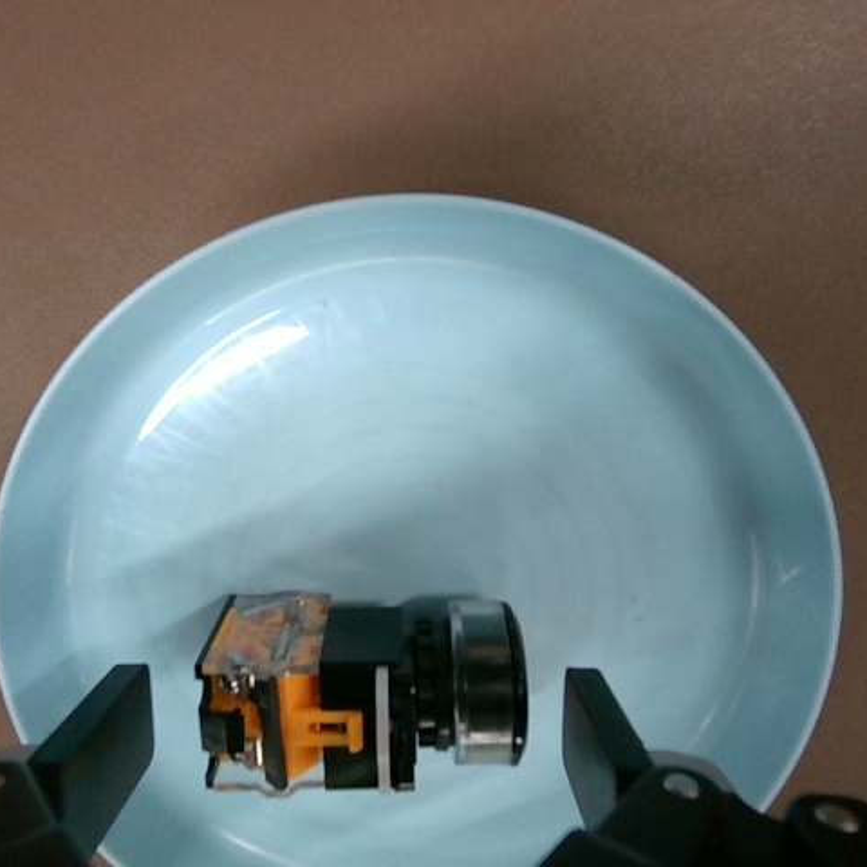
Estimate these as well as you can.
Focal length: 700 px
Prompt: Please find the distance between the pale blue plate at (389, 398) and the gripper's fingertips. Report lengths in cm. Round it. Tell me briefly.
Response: About 7 centimetres.

